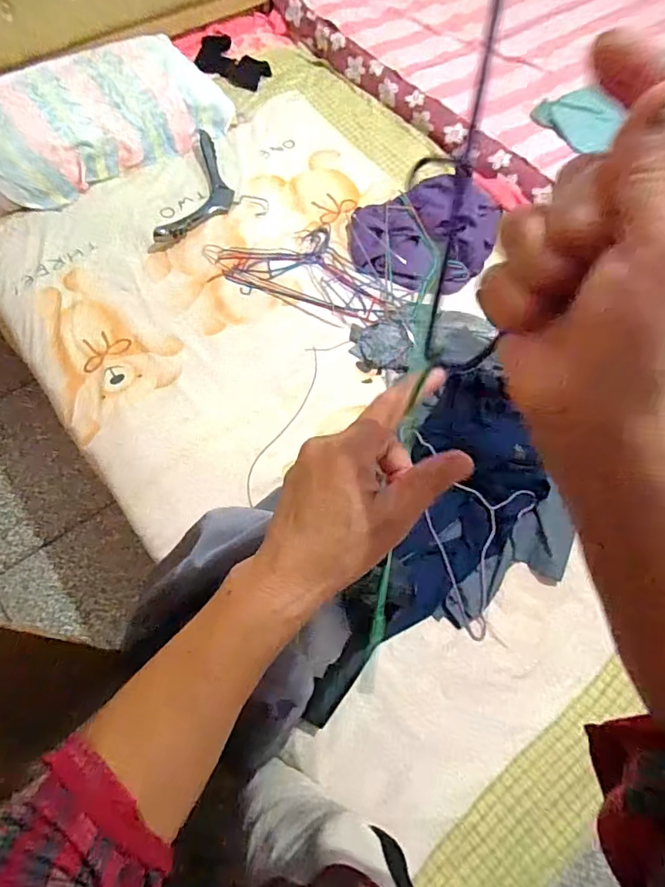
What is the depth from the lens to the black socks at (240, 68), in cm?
146.7
